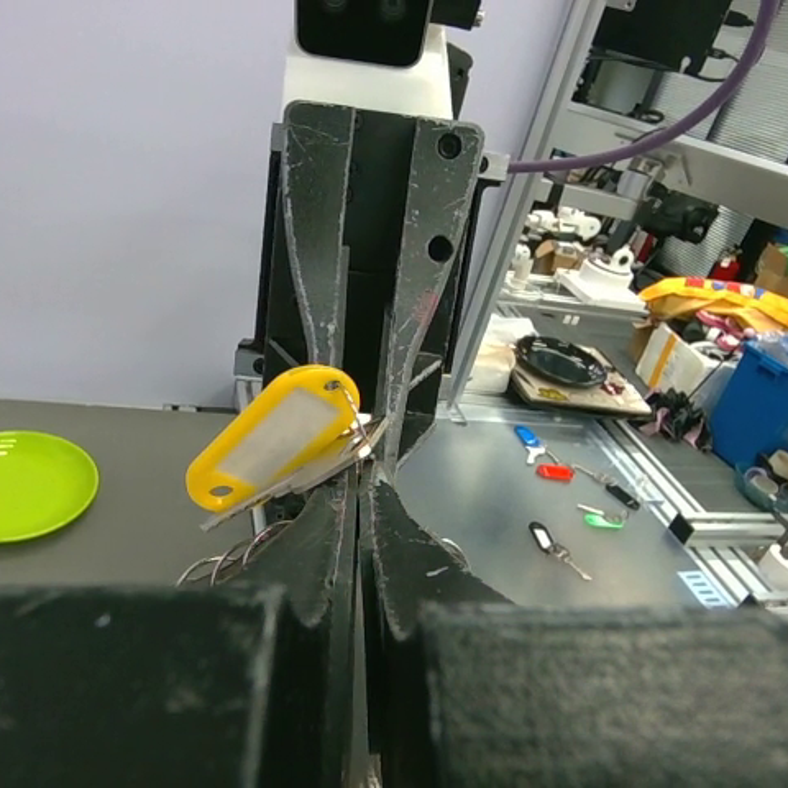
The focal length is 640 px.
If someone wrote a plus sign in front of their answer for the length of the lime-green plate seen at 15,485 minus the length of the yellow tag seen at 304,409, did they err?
no

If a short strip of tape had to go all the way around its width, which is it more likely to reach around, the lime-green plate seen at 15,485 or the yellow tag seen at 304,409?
the yellow tag

